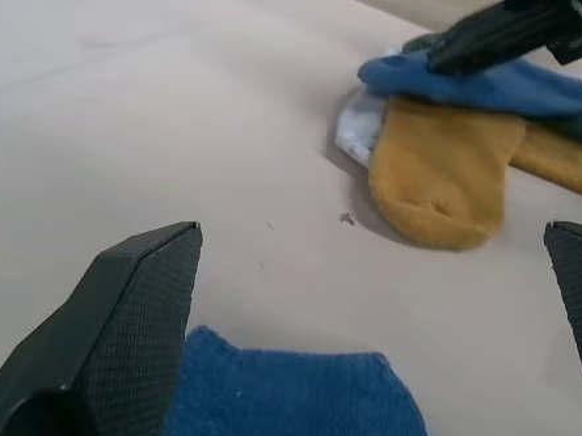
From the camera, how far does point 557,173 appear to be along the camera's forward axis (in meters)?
0.285

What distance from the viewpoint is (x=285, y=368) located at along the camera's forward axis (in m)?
0.169

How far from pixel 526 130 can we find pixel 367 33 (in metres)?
0.160

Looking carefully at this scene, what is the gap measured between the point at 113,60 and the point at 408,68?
0.181 m

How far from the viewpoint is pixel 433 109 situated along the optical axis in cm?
29.6

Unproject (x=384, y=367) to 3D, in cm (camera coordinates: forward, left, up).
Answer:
(17.1, -3.1, -4.9)

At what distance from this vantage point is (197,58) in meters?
0.339

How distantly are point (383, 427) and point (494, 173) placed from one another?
15.8cm

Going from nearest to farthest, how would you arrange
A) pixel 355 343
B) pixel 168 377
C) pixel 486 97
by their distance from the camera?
pixel 168 377 → pixel 355 343 → pixel 486 97

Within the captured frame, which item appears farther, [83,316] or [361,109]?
[361,109]

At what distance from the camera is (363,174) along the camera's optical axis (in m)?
0.273

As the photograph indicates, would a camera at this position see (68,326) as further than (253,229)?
No

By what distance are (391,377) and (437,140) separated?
0.149 metres

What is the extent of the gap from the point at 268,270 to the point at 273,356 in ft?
0.163

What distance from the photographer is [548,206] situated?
0.884ft

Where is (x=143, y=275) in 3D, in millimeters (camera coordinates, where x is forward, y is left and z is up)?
(76, 21, -8)

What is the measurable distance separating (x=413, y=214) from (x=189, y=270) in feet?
0.521

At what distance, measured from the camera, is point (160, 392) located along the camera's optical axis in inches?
3.19

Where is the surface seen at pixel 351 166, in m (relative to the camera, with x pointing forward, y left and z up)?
(0.277, -0.033, 0.028)

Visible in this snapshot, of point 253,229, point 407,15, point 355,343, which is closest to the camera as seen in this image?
point 355,343

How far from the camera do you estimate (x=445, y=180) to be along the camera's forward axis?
254 millimetres

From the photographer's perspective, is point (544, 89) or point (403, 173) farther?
point (544, 89)

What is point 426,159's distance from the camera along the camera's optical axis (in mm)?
262
